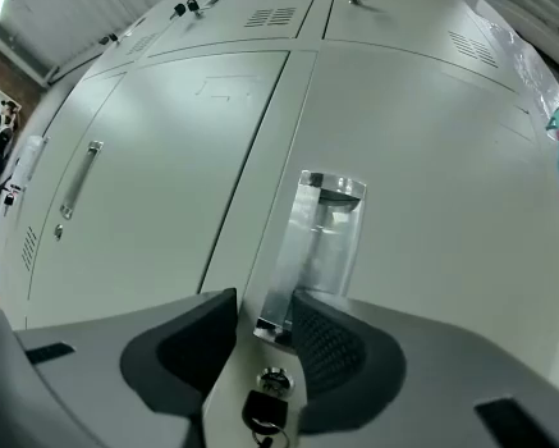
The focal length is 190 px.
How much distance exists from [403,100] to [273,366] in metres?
0.229

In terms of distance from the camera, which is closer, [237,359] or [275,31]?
[237,359]

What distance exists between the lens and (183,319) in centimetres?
7.1

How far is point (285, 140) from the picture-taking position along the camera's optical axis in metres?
0.141

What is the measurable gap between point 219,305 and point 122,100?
1.039 ft

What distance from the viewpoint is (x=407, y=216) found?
0.387 ft

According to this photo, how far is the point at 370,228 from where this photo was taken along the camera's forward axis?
0.393 ft

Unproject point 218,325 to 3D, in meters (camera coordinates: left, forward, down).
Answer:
(0.031, 0.095, 0.054)

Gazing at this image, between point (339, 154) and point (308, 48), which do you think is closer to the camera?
point (339, 154)

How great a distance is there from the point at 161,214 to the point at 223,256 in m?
0.067

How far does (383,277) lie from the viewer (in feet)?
0.371

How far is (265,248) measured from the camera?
0.416 ft

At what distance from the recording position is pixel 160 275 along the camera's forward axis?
0.437ft

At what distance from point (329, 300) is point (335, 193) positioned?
6.7 cm

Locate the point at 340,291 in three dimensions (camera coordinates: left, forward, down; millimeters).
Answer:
(-40, 124, 44)

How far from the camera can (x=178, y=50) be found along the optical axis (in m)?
0.204

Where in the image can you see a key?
[264,417]

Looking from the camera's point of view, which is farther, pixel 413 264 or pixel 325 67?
pixel 325 67
